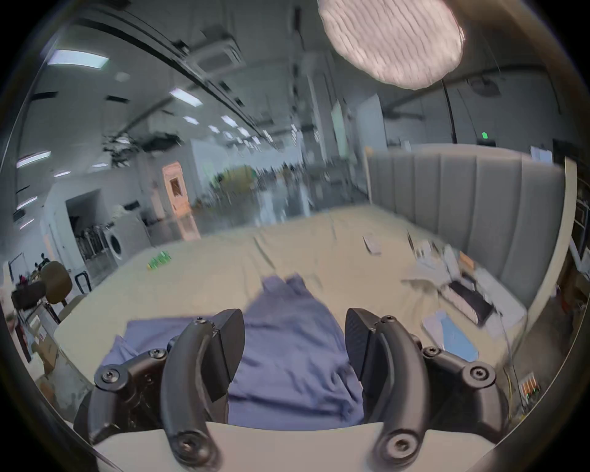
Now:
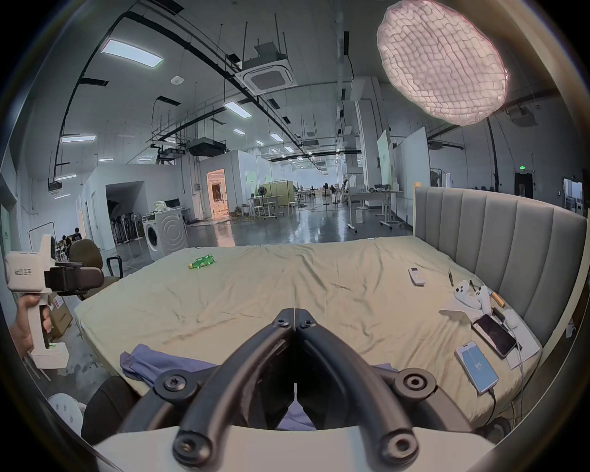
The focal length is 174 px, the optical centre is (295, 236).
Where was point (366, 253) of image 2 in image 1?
[318, 226]
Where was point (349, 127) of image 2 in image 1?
[303, 102]
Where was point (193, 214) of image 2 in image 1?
[154, 213]
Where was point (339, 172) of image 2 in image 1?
[298, 150]
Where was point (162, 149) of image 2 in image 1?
[115, 152]
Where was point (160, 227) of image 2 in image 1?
[121, 233]
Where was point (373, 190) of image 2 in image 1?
[331, 163]
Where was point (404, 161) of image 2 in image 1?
[361, 132]
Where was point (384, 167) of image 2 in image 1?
[341, 140]
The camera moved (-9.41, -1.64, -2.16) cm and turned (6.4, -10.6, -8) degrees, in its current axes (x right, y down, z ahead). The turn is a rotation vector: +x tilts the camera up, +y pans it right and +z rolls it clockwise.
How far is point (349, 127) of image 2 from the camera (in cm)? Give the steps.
In image 1: (303, 102)
Lens distortion: too large to triangulate
Estimated depth ≈ 615.9 cm
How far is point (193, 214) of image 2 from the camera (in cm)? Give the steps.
In image 1: (154, 213)
Lens distortion: too large to triangulate
Estimated depth ≈ 697.8 cm
